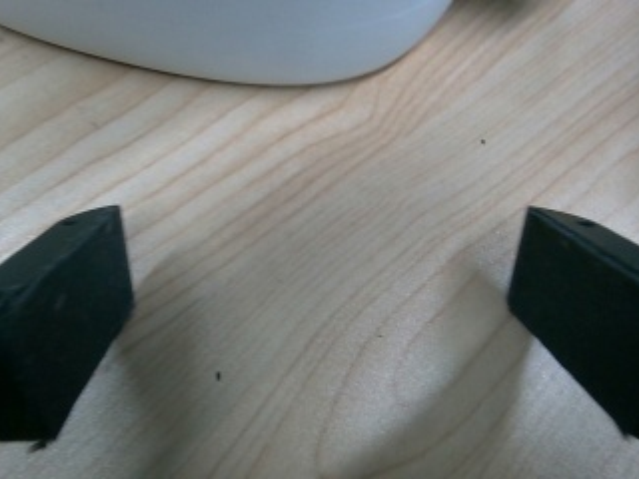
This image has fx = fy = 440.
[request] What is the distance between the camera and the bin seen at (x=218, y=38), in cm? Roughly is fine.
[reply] 10
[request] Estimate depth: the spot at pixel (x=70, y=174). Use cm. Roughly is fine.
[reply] 11
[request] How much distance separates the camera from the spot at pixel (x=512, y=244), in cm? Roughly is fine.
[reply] 11
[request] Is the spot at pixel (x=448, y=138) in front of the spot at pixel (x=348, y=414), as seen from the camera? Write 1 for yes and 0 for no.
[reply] 0
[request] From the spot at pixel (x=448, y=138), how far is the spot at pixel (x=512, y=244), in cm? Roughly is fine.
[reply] 3
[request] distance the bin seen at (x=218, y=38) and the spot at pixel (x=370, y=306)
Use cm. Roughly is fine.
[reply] 7
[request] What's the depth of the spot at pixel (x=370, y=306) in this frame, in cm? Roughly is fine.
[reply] 10
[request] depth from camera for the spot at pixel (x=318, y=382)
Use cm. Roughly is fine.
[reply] 9
